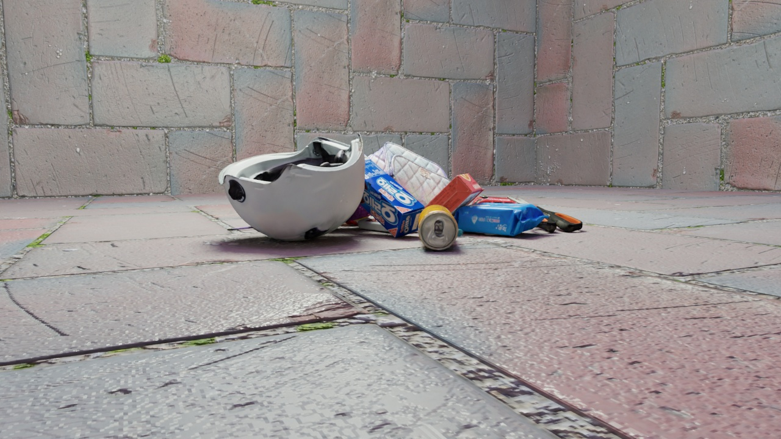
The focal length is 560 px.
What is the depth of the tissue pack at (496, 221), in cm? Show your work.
Edges: (454, 214), (548, 217)
Physical span across the view ≈ 16.8 cm
Span in the image = √((548 − 454)² + (217 − 214)²) = 94 px
Depth = focal length × physical span ÷ span in the image = 560 × 16.8 ÷ 94 = 100.1 cm
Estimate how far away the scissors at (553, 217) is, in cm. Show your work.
Edges: (509, 198), (582, 224)
Physical span across the view ≈ 15.4 cm
Span in the image = √((582 − 509)² + (224 − 198)²) = 77 px
Depth = focal length × physical span ÷ span in the image = 560 × 15.4 ÷ 77 = 112.0 cm
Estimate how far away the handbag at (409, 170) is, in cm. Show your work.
Edges: (383, 145), (440, 192)
Physical span across the view ≈ 14.9 cm
Span in the image = √((440 − 383)² + (192 − 145)²) = 74 px
Depth = focal length × physical span ÷ span in the image = 560 × 14.9 ÷ 74 = 112.8 cm
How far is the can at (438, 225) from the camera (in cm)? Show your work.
Edges: (438, 204), (438, 251)
Physical span across the view ≈ 7.2 cm
Span in the image = 251 − 204 = 47 px
Depth = focal length × physical span ÷ span in the image = 560 × 7.2 ÷ 47 = 85.8 cm
